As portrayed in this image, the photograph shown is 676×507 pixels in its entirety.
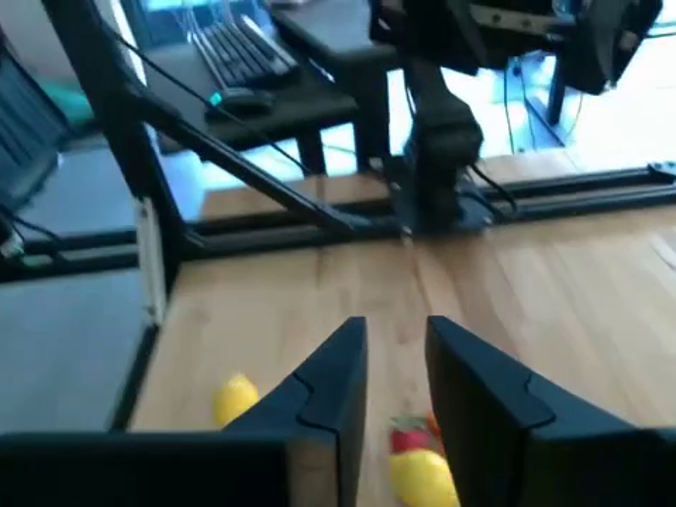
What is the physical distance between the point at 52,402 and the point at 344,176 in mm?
1334

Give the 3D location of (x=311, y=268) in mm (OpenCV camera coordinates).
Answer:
(-33, 19, 593)

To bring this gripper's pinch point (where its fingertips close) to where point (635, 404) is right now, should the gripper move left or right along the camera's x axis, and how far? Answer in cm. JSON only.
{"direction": "right", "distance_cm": 25.5}

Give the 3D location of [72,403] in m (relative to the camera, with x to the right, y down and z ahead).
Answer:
(-0.847, 0.479, 1.486)

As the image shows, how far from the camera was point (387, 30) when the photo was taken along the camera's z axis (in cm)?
29.5

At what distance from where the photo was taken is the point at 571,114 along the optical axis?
100.64 inches

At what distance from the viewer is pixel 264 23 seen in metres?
1.162

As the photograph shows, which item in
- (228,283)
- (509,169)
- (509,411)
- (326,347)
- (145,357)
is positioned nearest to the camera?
(509,411)

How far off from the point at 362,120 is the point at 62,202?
222.8 cm

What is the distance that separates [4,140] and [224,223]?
2.543 meters

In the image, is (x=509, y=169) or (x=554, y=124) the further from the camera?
(x=554, y=124)

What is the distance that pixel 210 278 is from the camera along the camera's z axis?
23.68 inches

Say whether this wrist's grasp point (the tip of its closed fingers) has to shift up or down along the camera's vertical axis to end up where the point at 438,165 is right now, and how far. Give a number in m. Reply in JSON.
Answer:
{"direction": "up", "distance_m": 0.123}

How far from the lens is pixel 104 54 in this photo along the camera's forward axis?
0.449m

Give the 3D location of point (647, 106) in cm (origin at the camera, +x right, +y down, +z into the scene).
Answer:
(181.9, -86.7, 257.1)

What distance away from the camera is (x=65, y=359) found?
1.634 metres

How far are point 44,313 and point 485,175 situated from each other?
1.847 meters

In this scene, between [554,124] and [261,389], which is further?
[554,124]

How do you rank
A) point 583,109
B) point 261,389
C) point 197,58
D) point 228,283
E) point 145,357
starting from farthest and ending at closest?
point 583,109
point 197,58
point 228,283
point 145,357
point 261,389

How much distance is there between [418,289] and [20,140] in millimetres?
2890

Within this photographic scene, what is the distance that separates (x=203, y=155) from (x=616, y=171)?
1.901 feet

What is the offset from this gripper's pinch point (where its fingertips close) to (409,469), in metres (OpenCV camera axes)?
(0.039, 0.148, 0.239)

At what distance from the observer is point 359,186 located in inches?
28.37

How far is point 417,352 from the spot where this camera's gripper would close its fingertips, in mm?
380

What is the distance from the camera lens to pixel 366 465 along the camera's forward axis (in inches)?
15.33

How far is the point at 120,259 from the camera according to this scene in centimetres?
63.3
